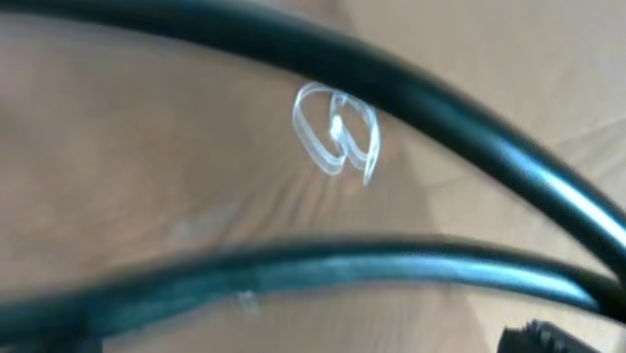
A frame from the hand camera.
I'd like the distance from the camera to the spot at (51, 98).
316 millimetres
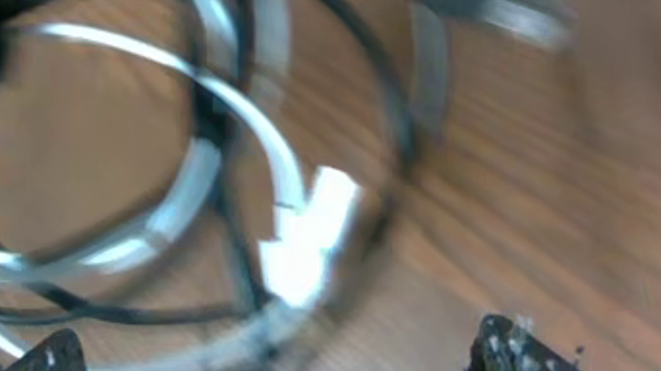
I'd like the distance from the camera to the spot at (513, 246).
299 millimetres
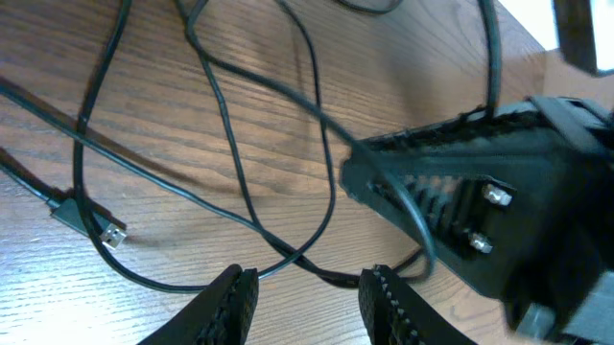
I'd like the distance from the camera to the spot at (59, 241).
179 millimetres
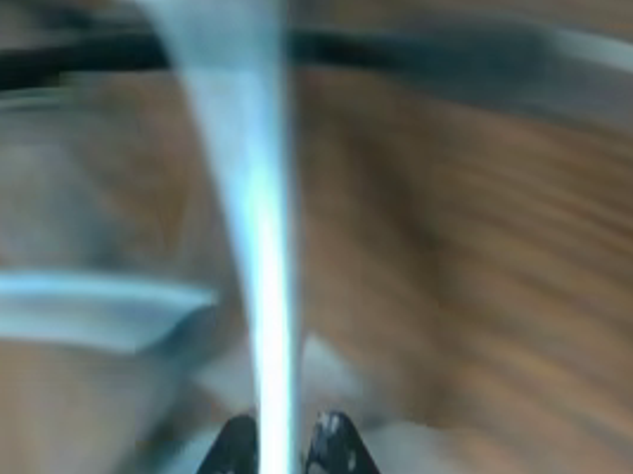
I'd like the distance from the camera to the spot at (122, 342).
272 millimetres
